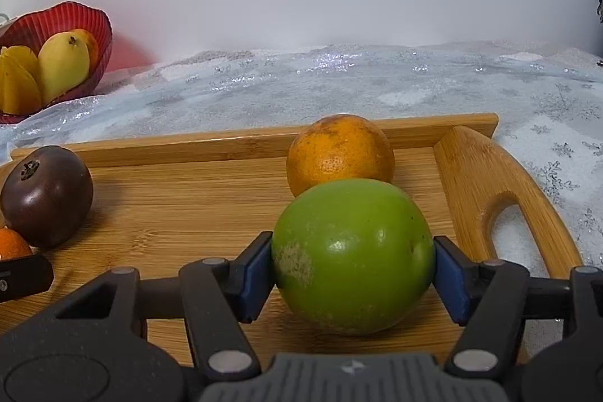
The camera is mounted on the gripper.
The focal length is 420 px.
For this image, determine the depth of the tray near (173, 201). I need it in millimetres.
232
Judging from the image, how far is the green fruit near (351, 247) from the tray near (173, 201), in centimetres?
16.2
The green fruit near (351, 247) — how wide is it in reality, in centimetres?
4.7
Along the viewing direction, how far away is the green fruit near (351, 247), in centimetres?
11.0
